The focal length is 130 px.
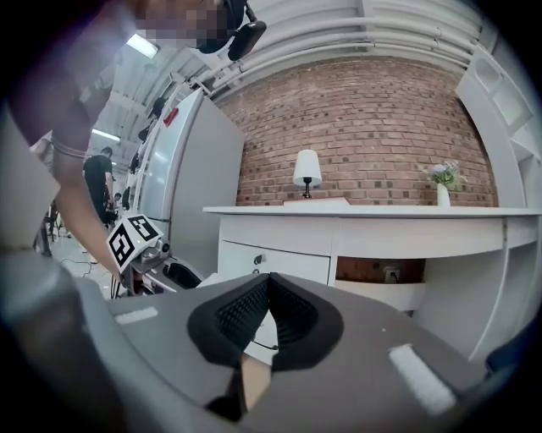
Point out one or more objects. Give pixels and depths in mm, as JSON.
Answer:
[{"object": "lamp", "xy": [306, 174], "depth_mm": 611}]

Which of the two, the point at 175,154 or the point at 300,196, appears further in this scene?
the point at 300,196

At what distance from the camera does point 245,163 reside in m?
1.090

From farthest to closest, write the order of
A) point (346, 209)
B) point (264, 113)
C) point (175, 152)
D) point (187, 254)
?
1. point (264, 113)
2. point (187, 254)
3. point (175, 152)
4. point (346, 209)

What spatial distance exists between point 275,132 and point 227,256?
1.042m

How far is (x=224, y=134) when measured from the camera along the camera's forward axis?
82.3 cm

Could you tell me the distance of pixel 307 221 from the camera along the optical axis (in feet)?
0.852

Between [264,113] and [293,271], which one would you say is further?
[264,113]

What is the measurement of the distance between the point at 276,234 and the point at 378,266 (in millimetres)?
700

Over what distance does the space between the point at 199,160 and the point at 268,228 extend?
64.8cm

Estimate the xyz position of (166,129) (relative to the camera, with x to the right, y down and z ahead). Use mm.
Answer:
(-718, -581, 647)

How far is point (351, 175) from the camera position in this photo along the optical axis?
69.5 centimetres

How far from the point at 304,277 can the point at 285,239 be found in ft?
0.300

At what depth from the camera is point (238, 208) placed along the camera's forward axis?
0.889 feet

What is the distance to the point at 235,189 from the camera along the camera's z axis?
996mm

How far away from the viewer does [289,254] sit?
271 millimetres

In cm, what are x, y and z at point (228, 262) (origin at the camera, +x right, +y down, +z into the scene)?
(-12.2, 14.3, 35.0)

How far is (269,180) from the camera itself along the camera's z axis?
95.2 cm
